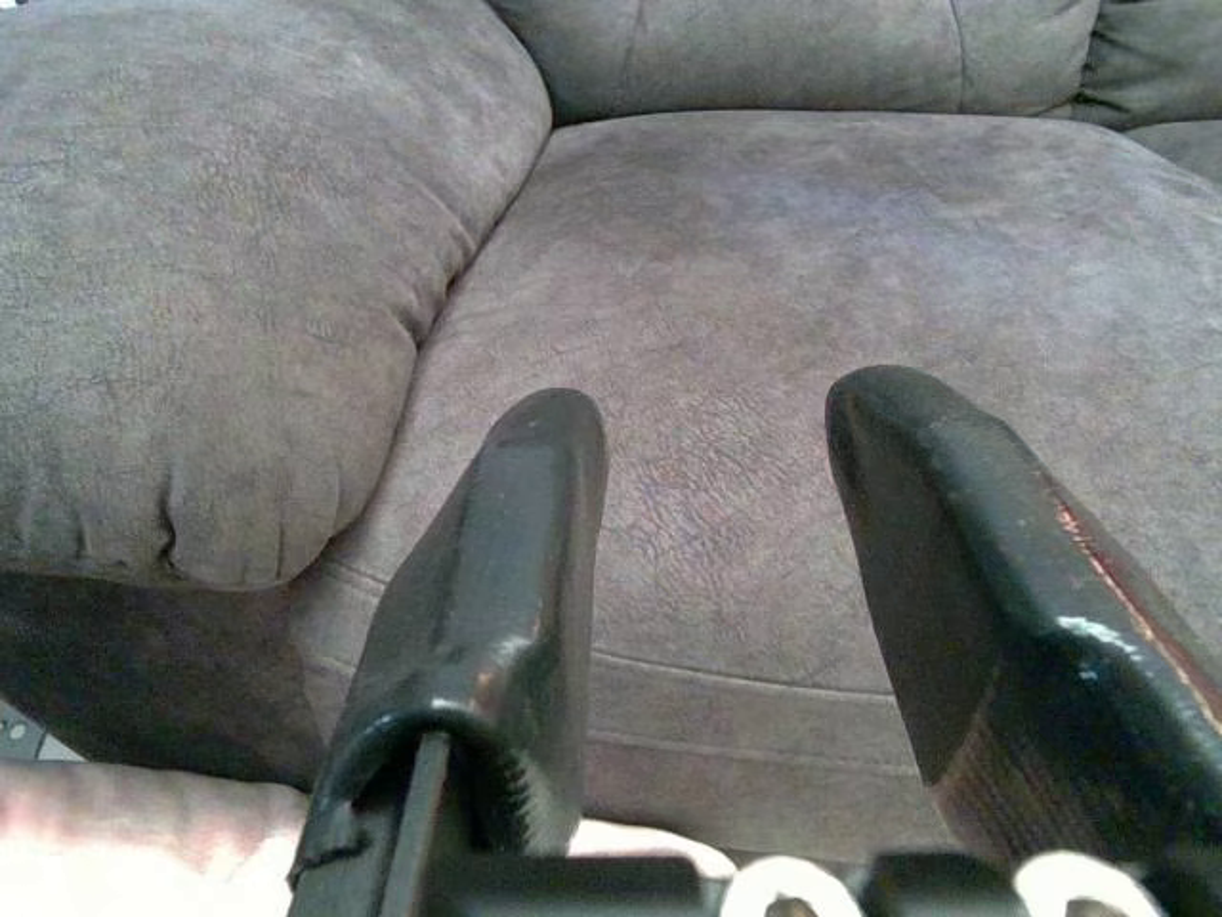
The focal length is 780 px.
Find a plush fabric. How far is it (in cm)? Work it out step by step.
Pixel: (613, 58)
Endpoints: (537, 61), (1081, 61)
Size in the image = 1081 − 537 = 544 px
True size ≈ 42.7 cm
Distance from the camera = focal length × true size ÷ size in the image = 780 × 42.7 ÷ 544 = 61.2 cm
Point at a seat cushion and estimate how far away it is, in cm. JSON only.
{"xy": [690, 268], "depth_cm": 38.9}
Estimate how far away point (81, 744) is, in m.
0.426
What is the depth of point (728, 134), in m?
0.543
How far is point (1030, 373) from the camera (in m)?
0.330
